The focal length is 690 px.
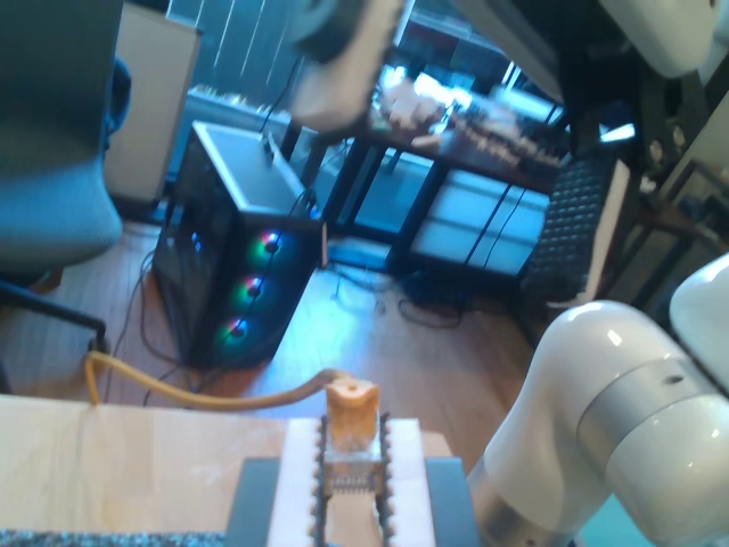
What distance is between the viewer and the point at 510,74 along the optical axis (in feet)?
7.666

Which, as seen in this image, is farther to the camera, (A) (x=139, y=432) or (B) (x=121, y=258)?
(B) (x=121, y=258)

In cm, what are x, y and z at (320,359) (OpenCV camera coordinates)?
(-13.9, 24.7, 212.6)

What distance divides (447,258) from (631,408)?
2.464 metres

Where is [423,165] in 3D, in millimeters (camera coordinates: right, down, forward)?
(226, -447, 2753)

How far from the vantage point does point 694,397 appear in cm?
44.6

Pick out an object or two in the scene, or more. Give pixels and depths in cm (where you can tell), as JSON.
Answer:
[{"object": "white arm joint", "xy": [615, 422], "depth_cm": 46.4}, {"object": "small clear plug", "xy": [351, 465]}, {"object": "cable", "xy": [193, 399]}, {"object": "boot", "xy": [351, 413], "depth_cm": 12.9}]

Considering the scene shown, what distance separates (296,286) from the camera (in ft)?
6.170

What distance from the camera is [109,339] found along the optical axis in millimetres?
1863

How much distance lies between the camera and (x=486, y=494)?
562mm

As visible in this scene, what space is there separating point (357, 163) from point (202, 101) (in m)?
0.695

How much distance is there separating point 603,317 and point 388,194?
232.9 centimetres

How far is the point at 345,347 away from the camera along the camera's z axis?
2234 millimetres

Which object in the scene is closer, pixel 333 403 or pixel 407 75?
pixel 333 403

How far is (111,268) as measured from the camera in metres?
2.101

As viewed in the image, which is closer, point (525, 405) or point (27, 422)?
point (525, 405)

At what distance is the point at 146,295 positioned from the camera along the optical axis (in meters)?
2.065

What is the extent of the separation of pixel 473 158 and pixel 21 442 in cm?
162.2
